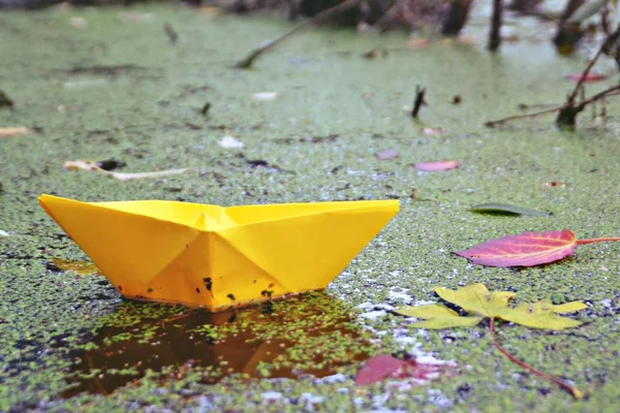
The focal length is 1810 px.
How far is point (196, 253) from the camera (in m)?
0.808
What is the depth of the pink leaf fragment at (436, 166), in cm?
107.4
